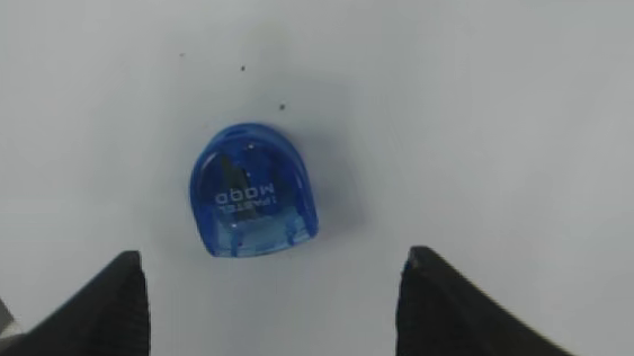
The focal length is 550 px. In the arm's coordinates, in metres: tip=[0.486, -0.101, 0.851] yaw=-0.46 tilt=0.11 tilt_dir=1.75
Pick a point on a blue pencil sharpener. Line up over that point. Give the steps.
Blue pencil sharpener: pixel (252, 190)
Spot straight below the gripper: (278, 183)
Gap right in the image ≈ -0.008 m
Gap up in the image ≈ -0.002 m
Image right, in the arm's axes = (cos(yaw), sin(yaw)) = (cos(-0.46), sin(-0.46)) = (0.896, -0.444)
Image up, in the arm's axes = (-sin(yaw), cos(yaw)) = (0.444, 0.896)
Move = gap right * image right + gap up * image up = -0.008 * (0.896, -0.444) + (-0.002) * (0.444, 0.896) = (-0.008, 0.002) m
Target = tip + move = (0.486, -0.101) + (-0.008, 0.002) = (0.478, -0.099) m
Length of the move = sqrt((-0.008)^2 + 0.002^2) = 0.008 m
Lined up before the move (within 0.02 m)? 0.008 < 0.02, so yes
